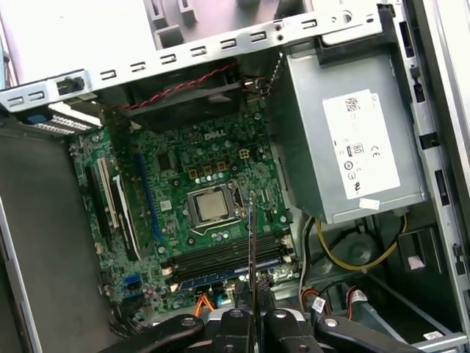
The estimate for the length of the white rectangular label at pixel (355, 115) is 7.7 centimeters.
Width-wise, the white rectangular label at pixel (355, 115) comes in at 4.2 centimeters.
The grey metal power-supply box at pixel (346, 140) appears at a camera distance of 22.1 centimeters.
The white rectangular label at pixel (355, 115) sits 22.0 centimeters from the camera.
